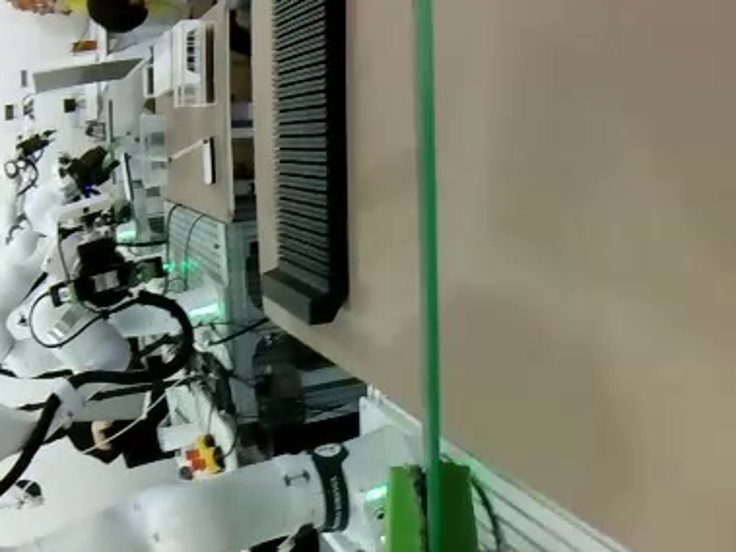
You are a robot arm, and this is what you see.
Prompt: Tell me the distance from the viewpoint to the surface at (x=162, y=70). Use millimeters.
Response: 2448 millimeters

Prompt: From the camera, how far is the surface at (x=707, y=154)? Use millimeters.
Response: 341 millimeters

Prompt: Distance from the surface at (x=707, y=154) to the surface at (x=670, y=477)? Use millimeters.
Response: 192 millimeters

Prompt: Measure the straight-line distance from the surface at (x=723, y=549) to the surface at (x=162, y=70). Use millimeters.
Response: 2491 millimeters

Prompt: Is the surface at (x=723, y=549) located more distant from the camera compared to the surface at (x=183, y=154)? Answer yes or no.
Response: No

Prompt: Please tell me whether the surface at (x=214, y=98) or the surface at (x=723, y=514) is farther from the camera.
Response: The surface at (x=214, y=98)

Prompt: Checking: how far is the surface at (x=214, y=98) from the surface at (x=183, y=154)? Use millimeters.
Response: 429 millimeters

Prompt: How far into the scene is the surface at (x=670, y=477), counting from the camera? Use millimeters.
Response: 383 millimeters

